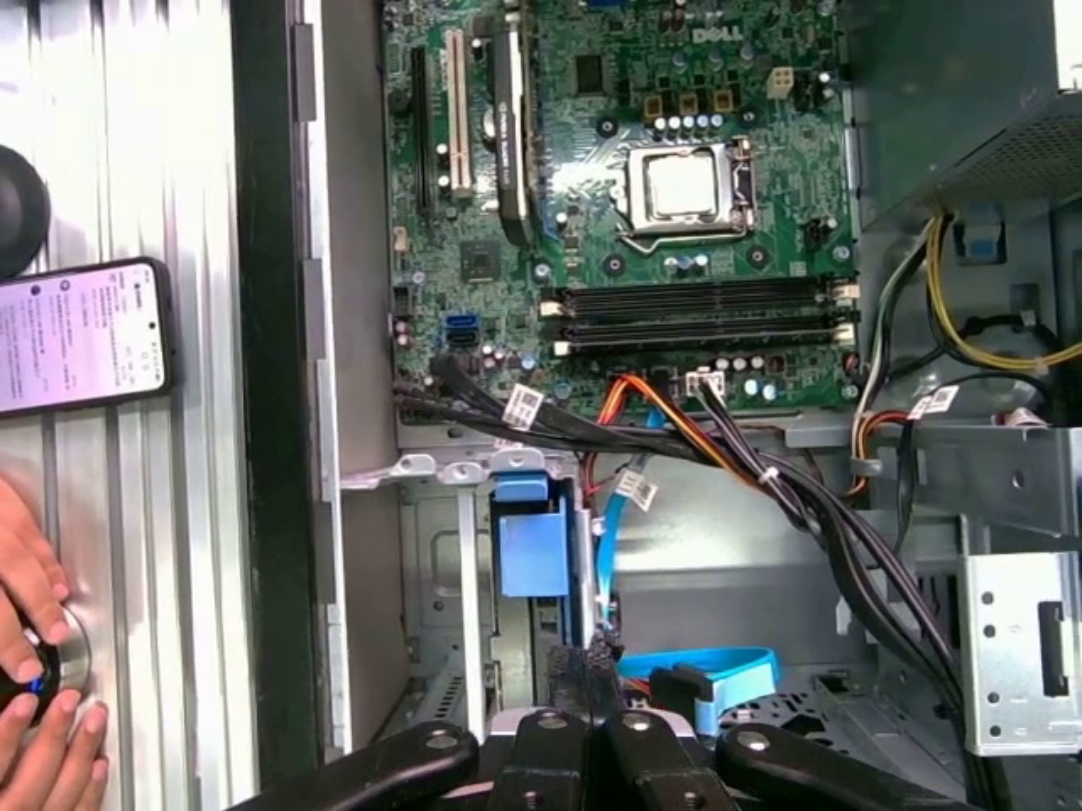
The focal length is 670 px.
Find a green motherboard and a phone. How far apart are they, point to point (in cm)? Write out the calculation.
Green motherboard: pixel (621, 193), depth ≈ 35.4 cm
Phone: pixel (85, 330), depth ≈ 38.0 cm
Gap across the image ≈ 31.1 cm
Depth gap = 38.0 - 35.4 = 2.6 cm
Distance = √(gap across the image² + depth gap²) = √(31.1² + 2.6²) = 31.2 cm
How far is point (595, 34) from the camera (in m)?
0.360
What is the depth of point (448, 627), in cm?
36.9
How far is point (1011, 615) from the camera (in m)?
0.200
